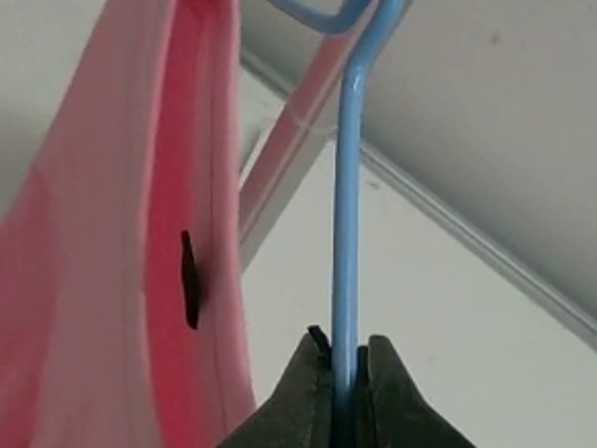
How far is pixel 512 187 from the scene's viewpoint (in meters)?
0.69

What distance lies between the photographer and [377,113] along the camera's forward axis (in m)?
0.71

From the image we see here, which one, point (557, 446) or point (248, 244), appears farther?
point (557, 446)

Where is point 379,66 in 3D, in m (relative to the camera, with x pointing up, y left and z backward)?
(0.133, -0.069, -0.679)

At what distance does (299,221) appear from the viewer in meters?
0.62

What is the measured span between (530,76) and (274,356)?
291 mm

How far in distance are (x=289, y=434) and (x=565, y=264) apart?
2.187ft

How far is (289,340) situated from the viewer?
56.9 centimetres

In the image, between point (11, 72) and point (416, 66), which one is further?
point (416, 66)

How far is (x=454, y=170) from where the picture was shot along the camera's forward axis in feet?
2.33

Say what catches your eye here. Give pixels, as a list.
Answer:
- t-shirt collar (127, 281)
- blue hanger wire (346, 178)

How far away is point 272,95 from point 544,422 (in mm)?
346

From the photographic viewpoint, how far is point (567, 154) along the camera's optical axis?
643mm

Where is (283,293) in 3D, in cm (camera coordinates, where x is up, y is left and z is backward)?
(-5.0, 1.0, -58.6)

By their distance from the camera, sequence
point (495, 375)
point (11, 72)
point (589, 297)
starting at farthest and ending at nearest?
point (589, 297) → point (495, 375) → point (11, 72)

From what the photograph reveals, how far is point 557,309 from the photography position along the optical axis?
0.69 m

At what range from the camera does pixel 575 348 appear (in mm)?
677

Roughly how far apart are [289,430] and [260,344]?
18.49 inches
